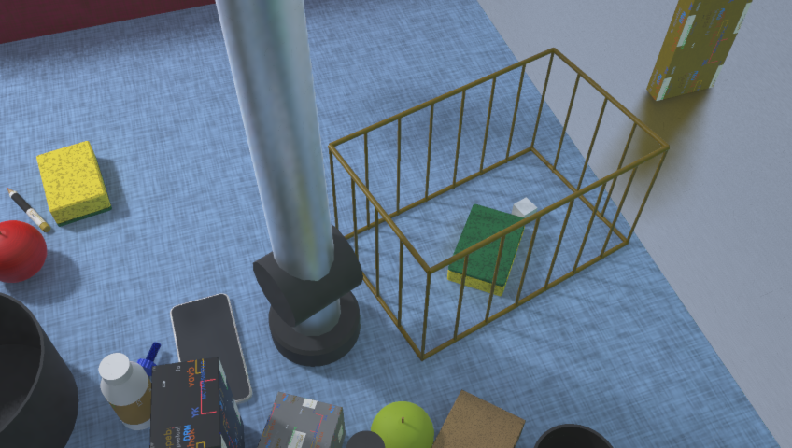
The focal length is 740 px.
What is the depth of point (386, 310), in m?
0.903
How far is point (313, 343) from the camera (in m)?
0.841
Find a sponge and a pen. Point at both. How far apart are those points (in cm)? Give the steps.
Sponge: pixel (73, 183), depth ≈ 98.6 cm
Pen: pixel (29, 210), depth ≈ 98.7 cm
Gap across the image ≈ 6.9 cm
Depth gap = 98.7 − 98.6 = 0.1 cm
Distance = √(gap across the image² + depth gap²) = √(6.9² + 0.1²) = 6.9 cm
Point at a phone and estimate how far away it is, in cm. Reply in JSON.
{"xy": [212, 338], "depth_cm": 87.4}
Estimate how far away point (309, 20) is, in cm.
126.3
